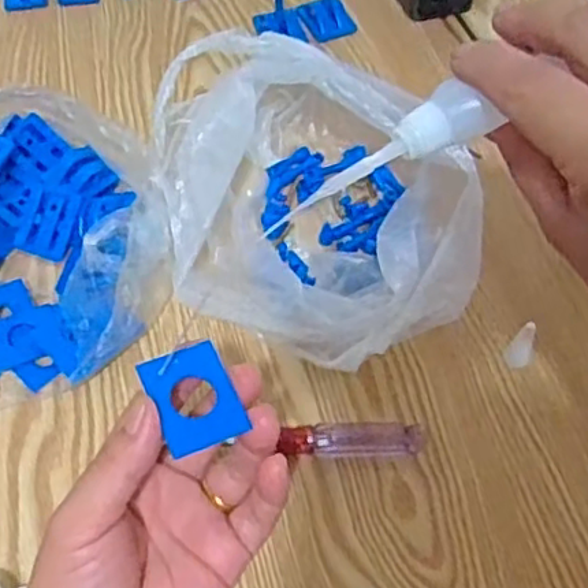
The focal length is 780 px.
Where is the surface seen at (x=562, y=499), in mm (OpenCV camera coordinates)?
(139, 107, 409)

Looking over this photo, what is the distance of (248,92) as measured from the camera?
50.6 cm

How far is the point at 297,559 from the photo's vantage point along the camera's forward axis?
388 millimetres

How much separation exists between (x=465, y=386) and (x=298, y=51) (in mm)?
221

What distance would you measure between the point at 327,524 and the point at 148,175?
0.24m

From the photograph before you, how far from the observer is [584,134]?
0.748 ft

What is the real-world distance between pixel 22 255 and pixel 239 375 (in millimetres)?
251

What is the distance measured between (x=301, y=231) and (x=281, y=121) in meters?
0.09

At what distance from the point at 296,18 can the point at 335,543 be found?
40.4cm

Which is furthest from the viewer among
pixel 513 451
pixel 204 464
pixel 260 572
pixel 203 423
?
pixel 513 451

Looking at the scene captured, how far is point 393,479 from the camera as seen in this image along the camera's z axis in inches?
16.25

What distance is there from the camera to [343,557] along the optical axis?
15.34 inches

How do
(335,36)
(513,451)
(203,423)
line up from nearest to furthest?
(203,423), (513,451), (335,36)

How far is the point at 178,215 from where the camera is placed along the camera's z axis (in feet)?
1.58

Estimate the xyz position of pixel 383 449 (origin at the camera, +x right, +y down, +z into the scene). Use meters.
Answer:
(0.048, 0.084, 0.422)

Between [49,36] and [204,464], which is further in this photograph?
[49,36]

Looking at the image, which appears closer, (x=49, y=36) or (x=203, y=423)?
(x=203, y=423)

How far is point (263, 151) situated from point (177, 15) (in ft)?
0.59

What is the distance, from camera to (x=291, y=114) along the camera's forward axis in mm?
537

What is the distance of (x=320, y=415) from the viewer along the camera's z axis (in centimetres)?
43.5

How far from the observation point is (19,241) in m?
0.49

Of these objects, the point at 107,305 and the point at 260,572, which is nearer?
the point at 260,572

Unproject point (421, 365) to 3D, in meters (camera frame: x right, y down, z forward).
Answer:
(0.073, 0.041, 0.451)
